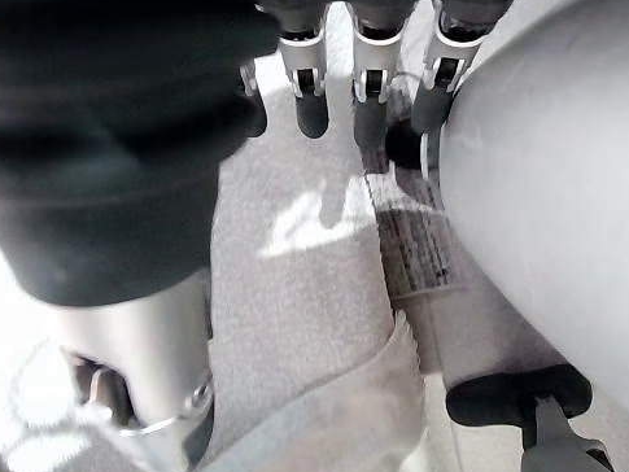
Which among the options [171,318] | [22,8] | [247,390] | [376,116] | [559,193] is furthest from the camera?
[247,390]

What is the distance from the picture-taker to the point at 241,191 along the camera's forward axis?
0.31 meters

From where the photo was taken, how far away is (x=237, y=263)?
31.7 cm

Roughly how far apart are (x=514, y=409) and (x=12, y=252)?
0.62m

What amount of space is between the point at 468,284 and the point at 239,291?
1.275 feet

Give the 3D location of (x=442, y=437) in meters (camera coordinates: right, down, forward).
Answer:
(0.204, 0.321, 0.649)

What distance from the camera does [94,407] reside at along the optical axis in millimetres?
85

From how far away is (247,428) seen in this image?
0.33 meters

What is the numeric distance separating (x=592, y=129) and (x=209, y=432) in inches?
5.01

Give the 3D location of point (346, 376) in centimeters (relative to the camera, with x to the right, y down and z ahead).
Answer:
(2.9, 12.6, 36.4)

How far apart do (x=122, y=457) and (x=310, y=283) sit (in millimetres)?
181

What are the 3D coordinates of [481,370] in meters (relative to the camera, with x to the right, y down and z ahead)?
(0.244, 0.196, 0.596)

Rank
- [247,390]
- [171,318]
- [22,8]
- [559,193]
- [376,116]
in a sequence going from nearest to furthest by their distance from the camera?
[22,8]
[171,318]
[559,193]
[376,116]
[247,390]

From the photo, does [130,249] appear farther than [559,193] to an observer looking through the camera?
No

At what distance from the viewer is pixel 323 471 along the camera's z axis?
35.1 centimetres

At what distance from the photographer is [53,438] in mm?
263

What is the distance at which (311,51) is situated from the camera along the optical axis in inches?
5.39

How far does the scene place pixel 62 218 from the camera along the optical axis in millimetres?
67

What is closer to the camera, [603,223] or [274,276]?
[603,223]

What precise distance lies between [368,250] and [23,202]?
13.08 inches

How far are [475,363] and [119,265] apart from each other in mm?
616

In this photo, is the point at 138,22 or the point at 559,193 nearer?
the point at 138,22

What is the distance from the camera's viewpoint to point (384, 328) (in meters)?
0.40
